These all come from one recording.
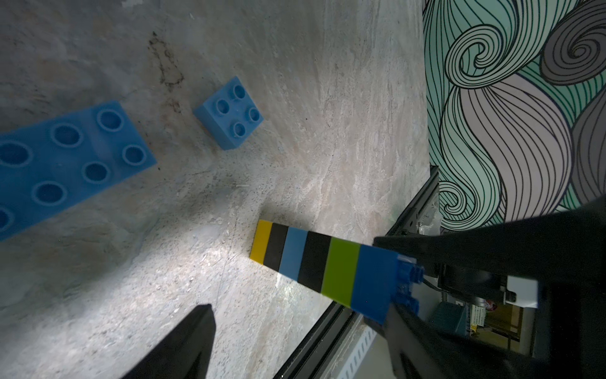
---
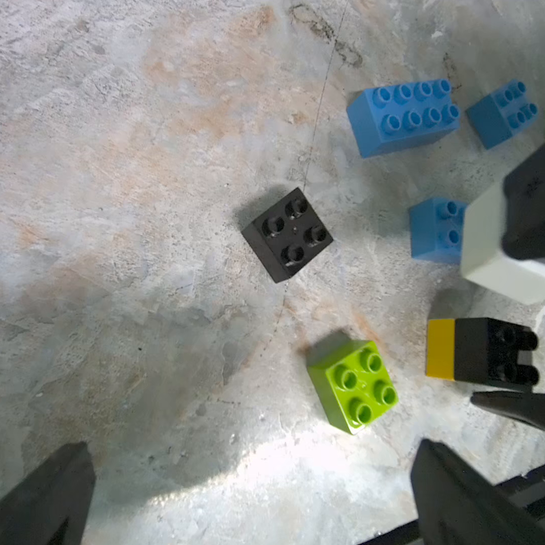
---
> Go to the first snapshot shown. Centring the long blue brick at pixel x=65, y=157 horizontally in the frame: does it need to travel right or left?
right
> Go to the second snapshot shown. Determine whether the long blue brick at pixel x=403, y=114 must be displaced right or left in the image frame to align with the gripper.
left
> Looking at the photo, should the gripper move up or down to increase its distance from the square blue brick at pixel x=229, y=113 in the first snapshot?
down
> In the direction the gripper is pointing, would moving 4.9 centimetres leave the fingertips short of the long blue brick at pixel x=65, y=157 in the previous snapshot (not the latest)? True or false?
false
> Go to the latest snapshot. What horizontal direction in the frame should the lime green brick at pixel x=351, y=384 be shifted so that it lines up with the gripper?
left
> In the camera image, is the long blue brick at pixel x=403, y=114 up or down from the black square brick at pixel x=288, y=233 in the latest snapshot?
up
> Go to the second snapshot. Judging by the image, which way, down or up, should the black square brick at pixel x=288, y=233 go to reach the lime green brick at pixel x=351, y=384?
down
